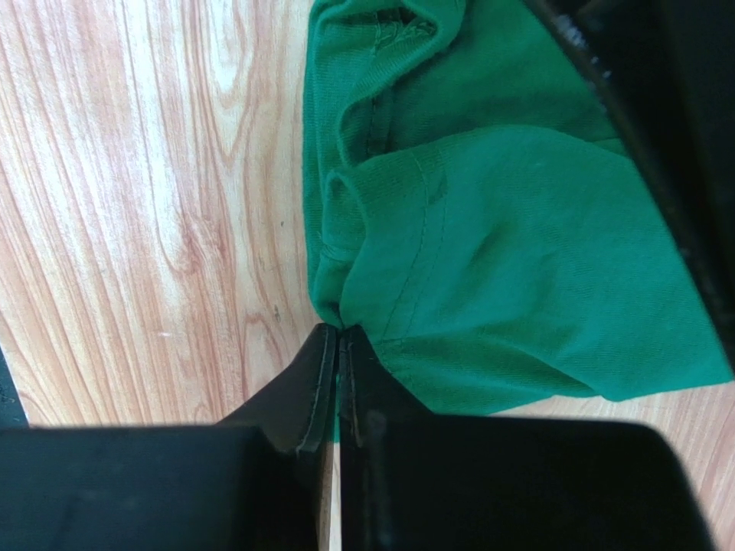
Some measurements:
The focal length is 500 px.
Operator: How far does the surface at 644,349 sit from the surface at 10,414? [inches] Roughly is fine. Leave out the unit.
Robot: 9
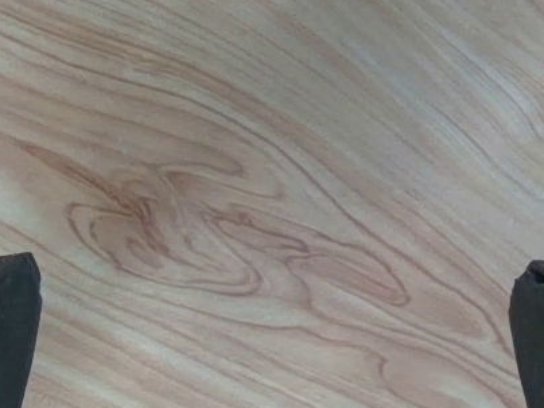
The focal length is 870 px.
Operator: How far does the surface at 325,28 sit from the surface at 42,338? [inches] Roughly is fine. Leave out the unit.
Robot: 4
